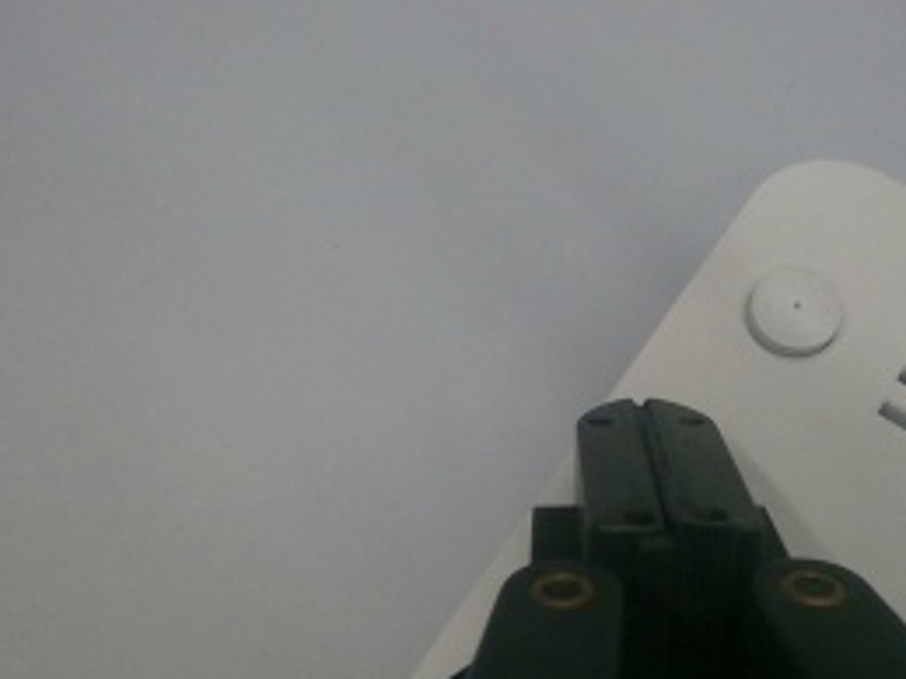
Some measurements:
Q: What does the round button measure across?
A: My estimate is 0.015 m.
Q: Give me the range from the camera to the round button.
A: Approximately 0.119 m.
